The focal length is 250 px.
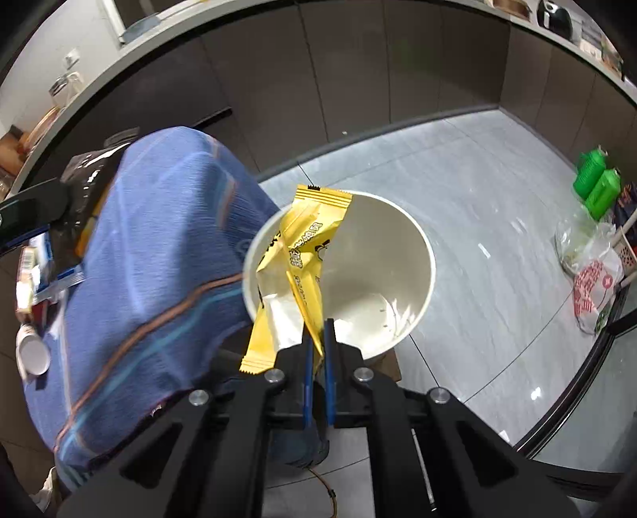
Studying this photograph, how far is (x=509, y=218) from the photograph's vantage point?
732mm

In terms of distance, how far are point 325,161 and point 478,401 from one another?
1.065 metres

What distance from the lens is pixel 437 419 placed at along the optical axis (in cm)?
5.4

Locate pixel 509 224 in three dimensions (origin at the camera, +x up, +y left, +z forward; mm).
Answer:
(154, -727, 720)

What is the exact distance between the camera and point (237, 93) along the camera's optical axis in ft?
2.149

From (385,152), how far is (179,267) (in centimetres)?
105.4

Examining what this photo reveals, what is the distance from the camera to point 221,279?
0.687ft

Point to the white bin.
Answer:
(398, 263)

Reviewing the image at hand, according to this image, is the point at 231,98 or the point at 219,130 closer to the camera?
the point at 231,98

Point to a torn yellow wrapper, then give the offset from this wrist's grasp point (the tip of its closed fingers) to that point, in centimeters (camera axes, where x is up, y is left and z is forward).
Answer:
(309, 255), offset (4.2, 0.7, 1.2)

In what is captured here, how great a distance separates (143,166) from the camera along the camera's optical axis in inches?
9.78

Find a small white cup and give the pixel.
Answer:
(34, 353)

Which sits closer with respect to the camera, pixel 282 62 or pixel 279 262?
pixel 279 262

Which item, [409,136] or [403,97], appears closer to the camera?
[403,97]

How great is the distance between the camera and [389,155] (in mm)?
976

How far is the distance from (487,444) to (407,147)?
1.174 meters

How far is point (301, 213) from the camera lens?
14.6 centimetres

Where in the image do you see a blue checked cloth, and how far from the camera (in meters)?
(159, 259), 0.153 meters

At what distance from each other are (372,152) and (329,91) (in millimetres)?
343

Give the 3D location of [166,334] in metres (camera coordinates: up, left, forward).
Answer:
(-0.047, 0.102, 0.136)

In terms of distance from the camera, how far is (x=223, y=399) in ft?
0.225
